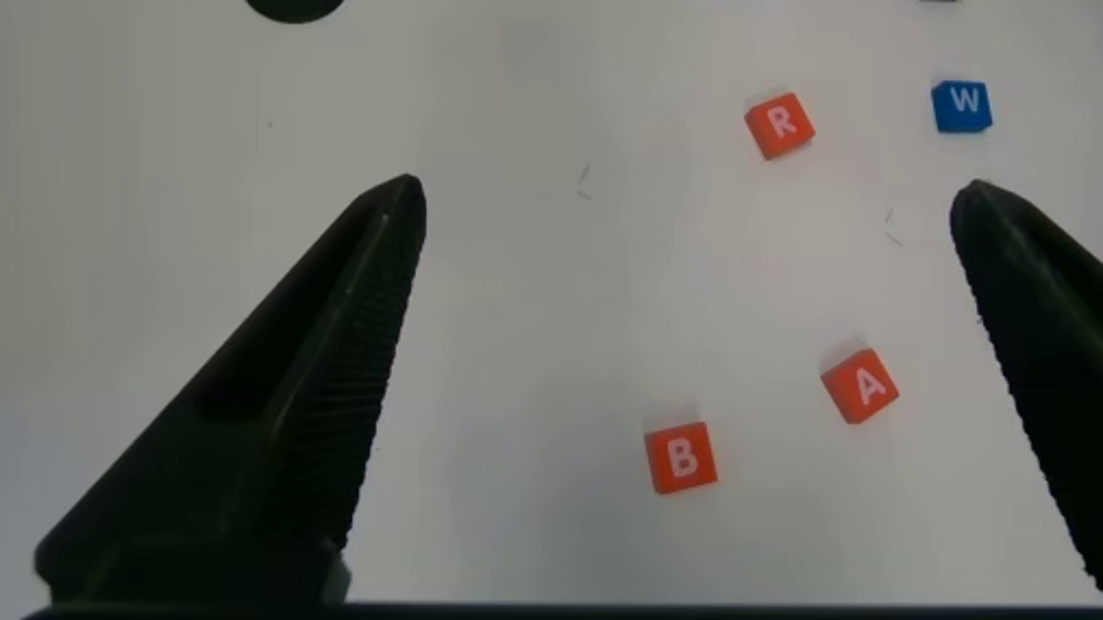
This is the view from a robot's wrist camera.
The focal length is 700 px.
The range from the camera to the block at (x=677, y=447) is 34.9 cm.
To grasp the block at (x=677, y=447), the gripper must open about 3.0 cm.
